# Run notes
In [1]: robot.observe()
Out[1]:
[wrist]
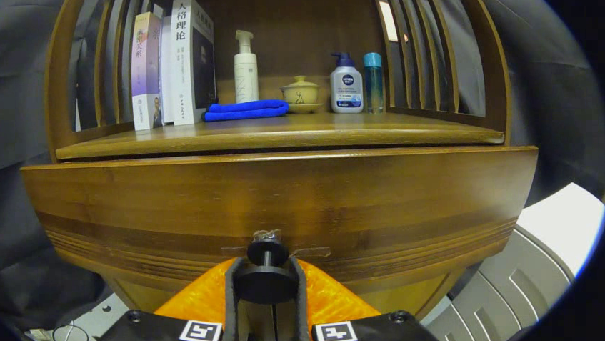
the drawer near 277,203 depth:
6.2 inches.
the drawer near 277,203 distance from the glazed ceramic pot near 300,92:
12.3 inches.
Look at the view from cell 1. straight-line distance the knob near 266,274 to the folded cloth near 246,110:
11.7 inches.
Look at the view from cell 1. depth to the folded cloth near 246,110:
13.6 inches.
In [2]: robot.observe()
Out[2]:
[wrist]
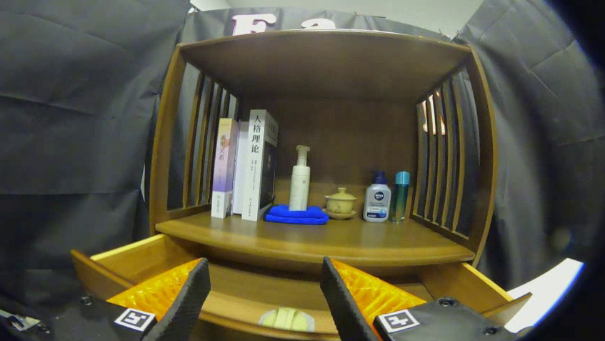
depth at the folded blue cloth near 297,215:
19.0 inches.
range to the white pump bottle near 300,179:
21.5 inches.
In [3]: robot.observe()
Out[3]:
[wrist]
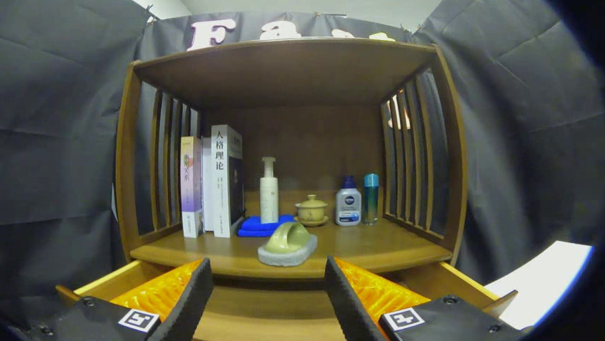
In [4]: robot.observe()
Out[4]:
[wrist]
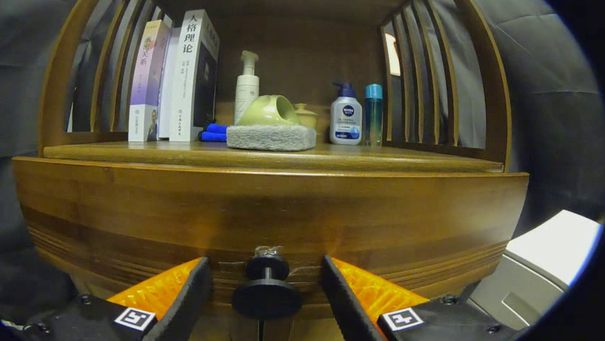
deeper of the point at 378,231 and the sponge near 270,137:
The sponge near 270,137.
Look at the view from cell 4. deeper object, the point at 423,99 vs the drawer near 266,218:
The point at 423,99.
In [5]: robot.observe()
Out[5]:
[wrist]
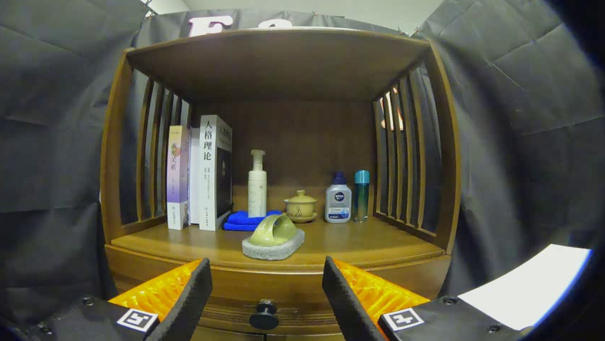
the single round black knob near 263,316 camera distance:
8.7 inches.
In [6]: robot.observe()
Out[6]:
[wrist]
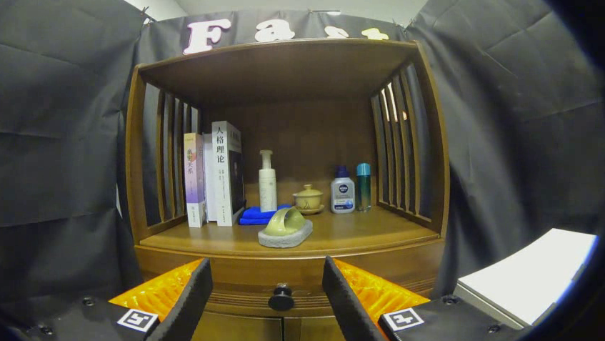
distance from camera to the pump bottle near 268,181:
22.6 inches.
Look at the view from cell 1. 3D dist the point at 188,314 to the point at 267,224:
3.8 inches.
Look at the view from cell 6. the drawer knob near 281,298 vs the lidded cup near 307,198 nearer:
The drawer knob.
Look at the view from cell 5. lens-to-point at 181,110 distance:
22.8 inches.
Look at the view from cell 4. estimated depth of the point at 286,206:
5.4 inches.
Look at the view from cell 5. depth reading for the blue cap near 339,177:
21.7 inches.
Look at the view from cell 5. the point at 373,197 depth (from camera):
24.9 inches.
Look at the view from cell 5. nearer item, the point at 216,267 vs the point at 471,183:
The point at 216,267.
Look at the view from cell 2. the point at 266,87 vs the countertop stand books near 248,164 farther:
The point at 266,87.
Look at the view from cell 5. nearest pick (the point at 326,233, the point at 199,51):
The point at 199,51.
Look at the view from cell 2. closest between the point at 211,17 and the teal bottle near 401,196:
The teal bottle near 401,196.
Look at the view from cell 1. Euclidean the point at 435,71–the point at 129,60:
20.3 inches.
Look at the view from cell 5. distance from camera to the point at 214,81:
19.0 inches.
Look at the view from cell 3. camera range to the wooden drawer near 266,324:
10.8 inches.
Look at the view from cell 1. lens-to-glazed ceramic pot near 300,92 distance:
16.0 inches.
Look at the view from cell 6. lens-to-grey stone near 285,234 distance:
13.7 inches.
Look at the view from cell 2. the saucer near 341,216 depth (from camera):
21.3 inches.
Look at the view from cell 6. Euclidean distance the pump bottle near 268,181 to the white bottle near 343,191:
7.6 inches.
